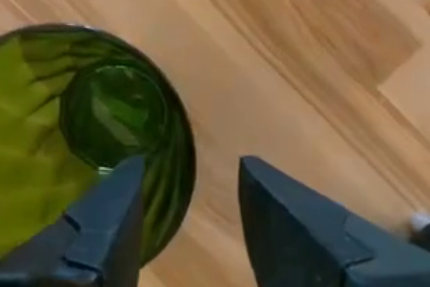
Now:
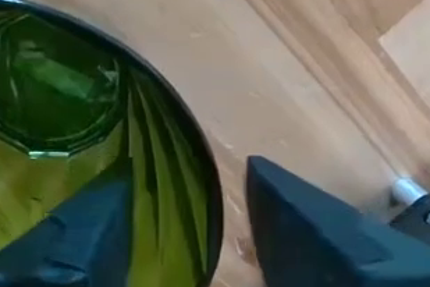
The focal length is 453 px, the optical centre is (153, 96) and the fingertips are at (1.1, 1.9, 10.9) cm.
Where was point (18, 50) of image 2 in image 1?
[97, 90]
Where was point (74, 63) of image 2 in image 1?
[135, 99]
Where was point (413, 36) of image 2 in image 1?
[410, 85]
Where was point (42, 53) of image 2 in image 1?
[113, 92]
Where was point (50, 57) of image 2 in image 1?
[119, 95]
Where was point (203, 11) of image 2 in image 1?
[231, 66]
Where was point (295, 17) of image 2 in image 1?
[303, 69]
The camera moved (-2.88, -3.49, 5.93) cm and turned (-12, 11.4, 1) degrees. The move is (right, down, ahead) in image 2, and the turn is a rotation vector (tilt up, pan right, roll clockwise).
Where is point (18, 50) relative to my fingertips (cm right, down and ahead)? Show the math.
Match in image 1: (97, 90)
Lens distortion: small
Corrected for the turn = (97, 90) rotated by (12, -11.4, -1) degrees = (-2, -8)
Disparity in y = -8 - 50 = -58 px
Pixels from centre = -8 - 96 = -104 px
Depth = (focal length * move down - pixels from centre * move ahead) / disparity = (453 * (-3.49) - (-104) * 5.93) / (-58) = (-1580.97 - (-616.72)) / (-58) = -964.25 / (-58) = 16.6 cm
Right of the camera = (x - centre x) * depth / focal length = (18 - 153) * 16.6 / 453 = -4.9 cm
Down from the camera = (y - centre y) * depth / focal length = (50 - 96) * 16.6 / 453 = -1.7 cm
From the fingertips = (right, down, depth) - fingertips = (-4.9, -1.7, 16.6) - (1.1, 1.9, 10.9) = (-6.0, -3.6, 5.7) cm
Between the fingers? no
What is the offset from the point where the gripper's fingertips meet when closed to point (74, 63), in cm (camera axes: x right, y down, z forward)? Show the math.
Match in image 1: (135, 99)
Lens distortion: small
Corrected for the turn = (135, 99) rotated by (12, -11.4, -1) degrees = (40, 2)
Disparity in y = 2 - 63 = -61 px
Pixels from centre = 2 - 96 = -94 px
Depth = (focal length * move down - pixels from centre * move ahead) / disparity = (453 * (-3.49) - (-94) * 5.93) / (-61) = (-1580.97 - (-557.42)) / (-61) = -1023.55 / (-61) = 16.8 cm
Right of the camera = (x - centre x) * depth / focal length = (74 - 153) * 16.8 / 453 = -2.9 cm
Down from the camera = (y - centre y) * depth / focal length = (63 - 96) * 16.8 / 453 = -1.2 cm
From the fingertips = (right, down, depth) - fingertips = (-2.9, -1.2, 16.8) - (1.1, 1.9, 10.9) = (-4.0, -3.1, 5.9) cm
Between the fingers? no
